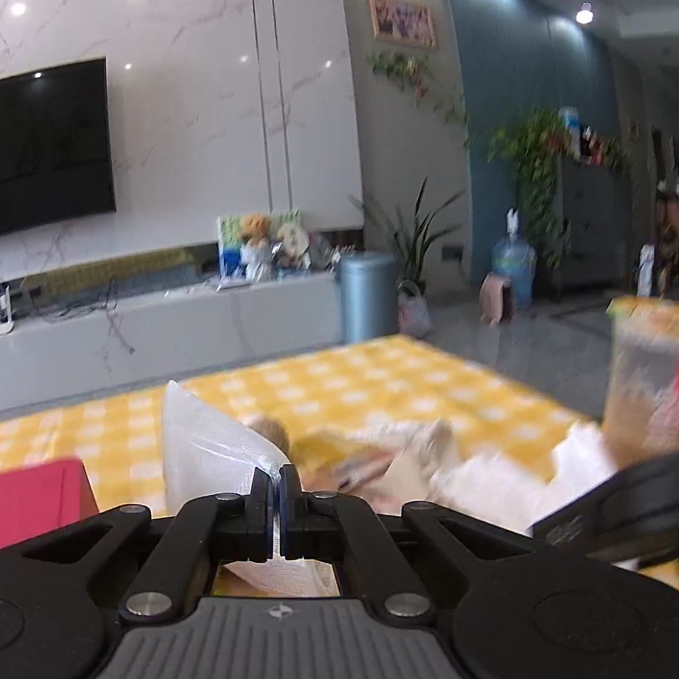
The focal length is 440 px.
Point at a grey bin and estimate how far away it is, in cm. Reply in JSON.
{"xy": [367, 274], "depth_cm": 155.6}
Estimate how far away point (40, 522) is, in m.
0.15
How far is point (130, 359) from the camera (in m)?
1.52
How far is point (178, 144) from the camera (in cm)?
155.0
